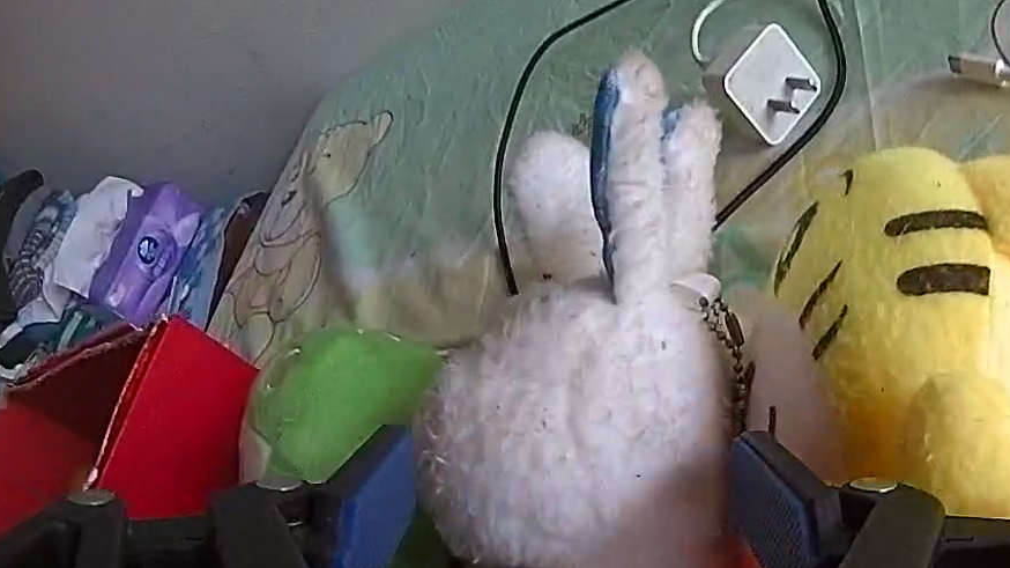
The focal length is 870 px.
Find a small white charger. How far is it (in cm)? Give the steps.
Pixel: (772, 83)
Edge pixels: (726, 44), (806, 113)
Size in the image = sqrt((806 - 726)**2 + (113 - 44)**2) = 106 px
Actual size ~ 4.3 cm
Distance from the camera = focal length * actual size / size in the image = 870 * 4.3 / 106 = 35.3 cm
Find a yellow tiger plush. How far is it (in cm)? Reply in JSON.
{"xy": [940, 338], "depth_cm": 13.1}
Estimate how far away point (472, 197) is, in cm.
48.2
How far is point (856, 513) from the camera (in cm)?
9.4
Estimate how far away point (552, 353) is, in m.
0.154
